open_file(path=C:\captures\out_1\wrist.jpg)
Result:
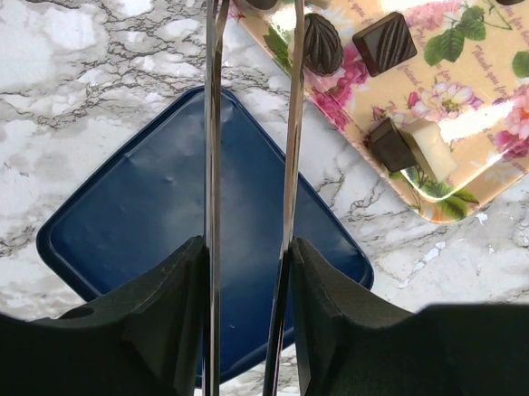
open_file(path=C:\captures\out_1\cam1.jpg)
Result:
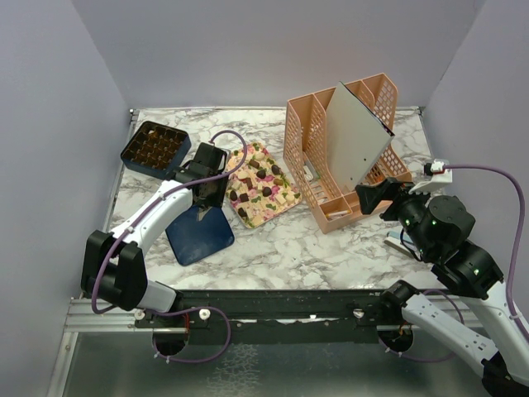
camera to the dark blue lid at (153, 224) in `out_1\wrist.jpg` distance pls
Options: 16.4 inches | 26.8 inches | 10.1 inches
10.1 inches

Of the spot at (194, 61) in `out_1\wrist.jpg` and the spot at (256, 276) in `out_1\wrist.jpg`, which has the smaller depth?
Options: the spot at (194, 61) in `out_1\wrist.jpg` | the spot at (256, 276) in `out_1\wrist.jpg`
the spot at (194, 61) in `out_1\wrist.jpg`

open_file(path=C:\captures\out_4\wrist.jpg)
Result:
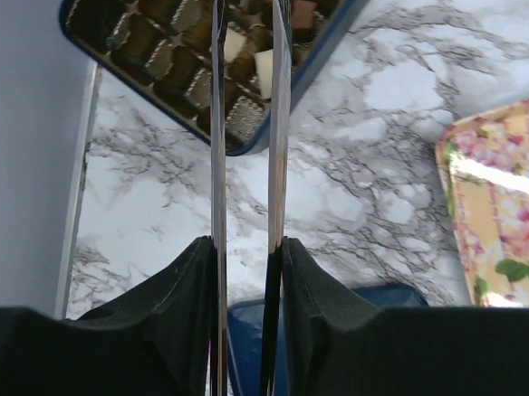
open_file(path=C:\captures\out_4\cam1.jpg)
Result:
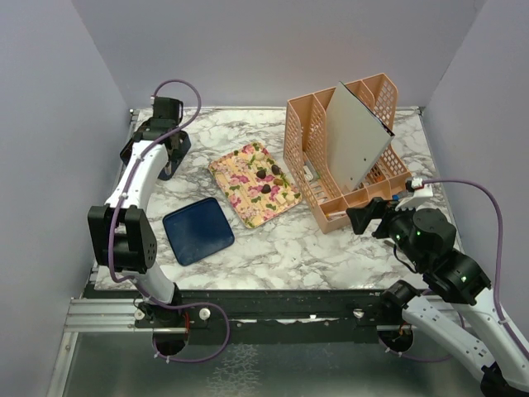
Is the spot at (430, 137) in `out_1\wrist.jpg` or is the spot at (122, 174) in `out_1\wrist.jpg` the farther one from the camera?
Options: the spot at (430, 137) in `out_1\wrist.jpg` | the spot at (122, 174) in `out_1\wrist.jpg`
the spot at (122, 174) in `out_1\wrist.jpg`

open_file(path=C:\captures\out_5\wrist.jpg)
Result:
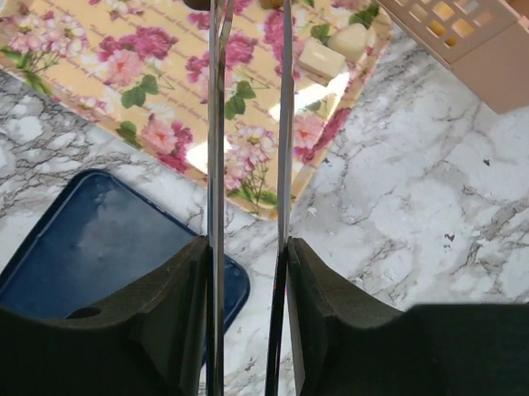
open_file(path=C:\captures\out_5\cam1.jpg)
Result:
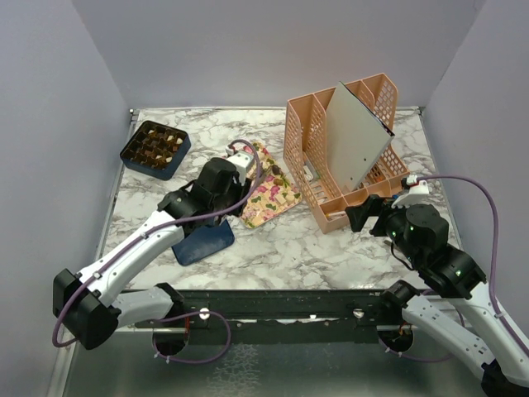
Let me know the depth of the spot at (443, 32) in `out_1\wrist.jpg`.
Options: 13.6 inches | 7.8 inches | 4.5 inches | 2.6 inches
7.8 inches

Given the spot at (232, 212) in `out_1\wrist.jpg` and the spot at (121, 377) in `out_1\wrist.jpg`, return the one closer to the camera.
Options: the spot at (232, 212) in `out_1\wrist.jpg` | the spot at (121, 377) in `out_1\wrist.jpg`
the spot at (121, 377) in `out_1\wrist.jpg`

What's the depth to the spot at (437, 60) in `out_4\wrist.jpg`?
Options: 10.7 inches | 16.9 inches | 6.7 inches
10.7 inches

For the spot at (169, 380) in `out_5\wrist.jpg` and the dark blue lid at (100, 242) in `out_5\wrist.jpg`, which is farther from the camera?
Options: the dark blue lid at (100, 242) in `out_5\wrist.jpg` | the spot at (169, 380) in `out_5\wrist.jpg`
the dark blue lid at (100, 242) in `out_5\wrist.jpg`

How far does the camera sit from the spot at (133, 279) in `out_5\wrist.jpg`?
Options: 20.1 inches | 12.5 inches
12.5 inches

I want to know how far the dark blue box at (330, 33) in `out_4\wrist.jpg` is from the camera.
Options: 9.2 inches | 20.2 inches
9.2 inches

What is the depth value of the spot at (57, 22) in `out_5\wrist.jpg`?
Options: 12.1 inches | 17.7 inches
12.1 inches

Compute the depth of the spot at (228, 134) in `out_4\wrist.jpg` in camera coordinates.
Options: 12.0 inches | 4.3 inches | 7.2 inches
12.0 inches

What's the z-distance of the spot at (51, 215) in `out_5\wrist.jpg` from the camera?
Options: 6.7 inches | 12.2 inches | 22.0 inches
12.2 inches

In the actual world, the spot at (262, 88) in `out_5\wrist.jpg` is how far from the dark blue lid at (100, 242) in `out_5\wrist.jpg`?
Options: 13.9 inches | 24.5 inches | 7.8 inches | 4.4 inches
7.8 inches

